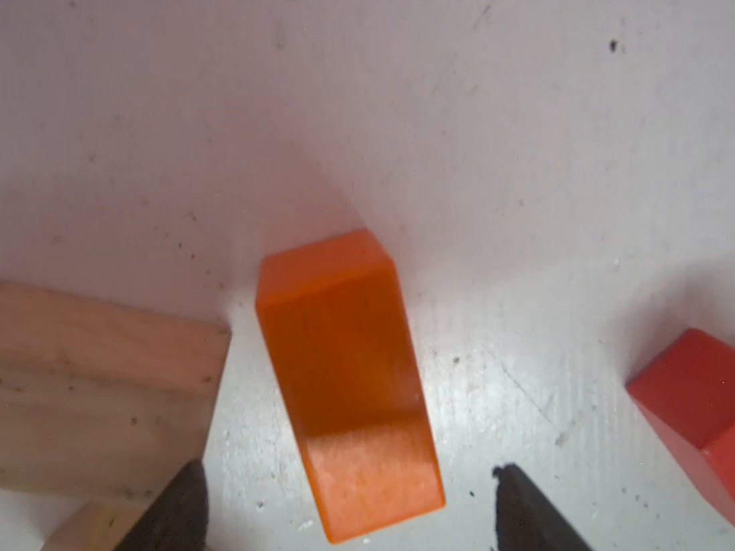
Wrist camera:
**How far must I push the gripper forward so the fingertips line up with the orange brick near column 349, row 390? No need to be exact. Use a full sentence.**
Counting only the direction the gripper points, the orange brick near column 349, row 390 is ahead of the jaw tips by 1 centimeter.

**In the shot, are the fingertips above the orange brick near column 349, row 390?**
No.

